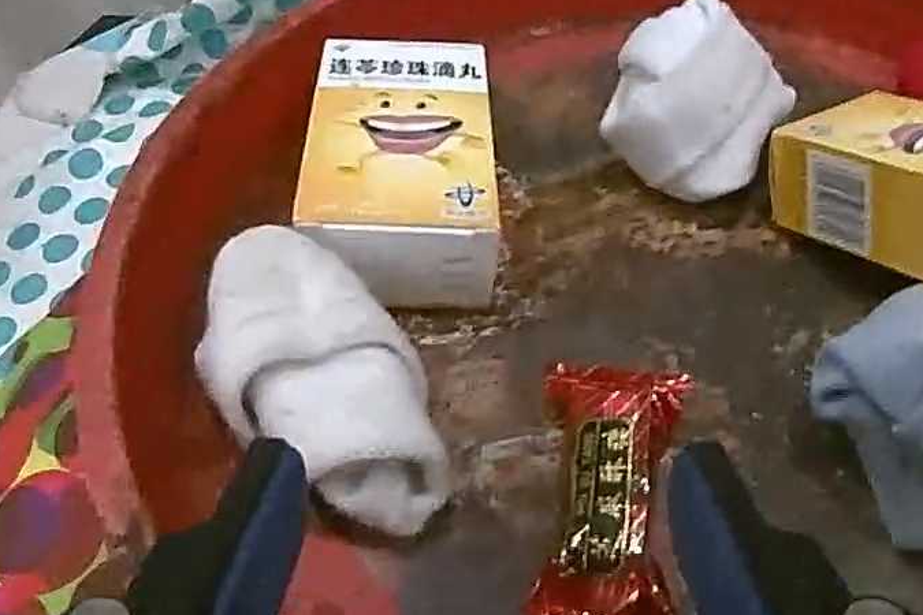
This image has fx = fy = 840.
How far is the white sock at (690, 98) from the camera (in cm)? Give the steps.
Actual span ≈ 5.4 cm
Edge pixels: (630, 35), (755, 167)
Span in pixels = √((755 - 630)² + (167 - 35)²) = 182 px
Distance = focal length × actual span / span in pixels = 840 × 5.4 / 182 = 24.9 cm
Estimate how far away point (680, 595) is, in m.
0.162
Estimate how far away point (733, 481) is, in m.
0.104
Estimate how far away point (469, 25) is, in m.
0.311
